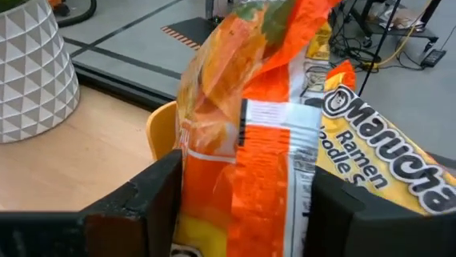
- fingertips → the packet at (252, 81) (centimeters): 4.3
